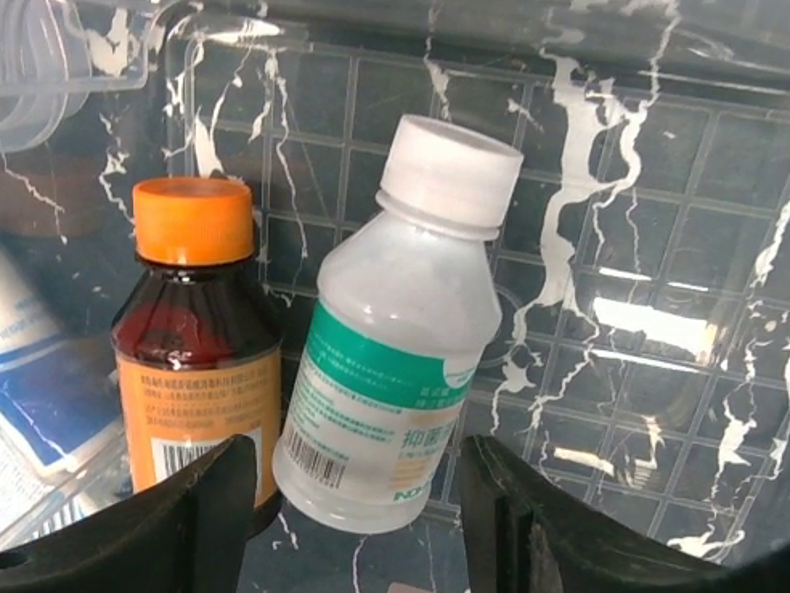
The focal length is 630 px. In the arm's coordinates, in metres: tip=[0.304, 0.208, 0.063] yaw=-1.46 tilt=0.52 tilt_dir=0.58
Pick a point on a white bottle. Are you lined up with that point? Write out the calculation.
White bottle: at (407, 320)
Going straight down, the gripper lands at: (361, 438)
Error right in the image ≈ 0.009 m
Error up in the image ≈ 0.030 m
Image right, in the arm's axes = (cos(yaw), sin(yaw)) = (cos(-1.46), sin(-1.46)) = (0.111, -0.994)
Image up, in the arm's axes = (-sin(yaw), cos(yaw)) = (0.994, 0.111)
Move = error right · image right + error up · image up = 0.009 · (0.111, -0.994) + 0.030 · (0.994, 0.111) = (0.031, -0.006) m
Goal = tip + move = (0.304, 0.208) + (0.031, -0.006) = (0.335, 0.202) m
Distance to move = √(0.031² + (-0.006)²) = 0.032 m
Lined up (within 0.02 m)? 0.032 ≥ 0.02, so no
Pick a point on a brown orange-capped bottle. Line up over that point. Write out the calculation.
Brown orange-capped bottle: at (195, 333)
Going straight down, the gripper lands at: (361, 438)
Error right in the image ≈ -0.043 m
Error up in the image ≈ 0.022 m
Image right, in the arm's axes = (cos(yaw), sin(yaw)) = (cos(-1.46), sin(-1.46)) = (0.111, -0.994)
Image up, in the arm's axes = (-sin(yaw), cos(yaw)) = (0.994, 0.111)
Move = error right · image right + error up · image up = -0.043 · (0.111, -0.994) + 0.022 · (0.994, 0.111) = (0.017, 0.045) m
Goal = tip + move = (0.304, 0.208) + (0.017, 0.045) = (0.321, 0.253) m
Distance to move = √(0.017² + 0.045²) = 0.048 m
Already lined up (within 0.02 m)? 0.048 ≥ 0.02, so no
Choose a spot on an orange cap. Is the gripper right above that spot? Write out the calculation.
Orange cap: at (191, 220)
Going straight down, the gripper lands at: (361, 438)
Error right in the image ≈ -0.042 m
Error up in the image ≈ 0.049 m
Image right, in the arm's axes = (cos(yaw), sin(yaw)) = (cos(-1.46), sin(-1.46)) = (0.111, -0.994)
Image up, in the arm's axes = (-sin(yaw), cos(yaw)) = (0.994, 0.111)
Move = error right · image right + error up · image up = -0.042 · (0.111, -0.994) + 0.049 · (0.994, 0.111) = (0.044, 0.047) m
Goal = tip + move = (0.304, 0.208) + (0.044, 0.047) = (0.348, 0.255) m
Distance to move = √(0.044² + 0.047²) = 0.064 m
Lined up (within 0.02 m)? 0.064 ≥ 0.02, so no
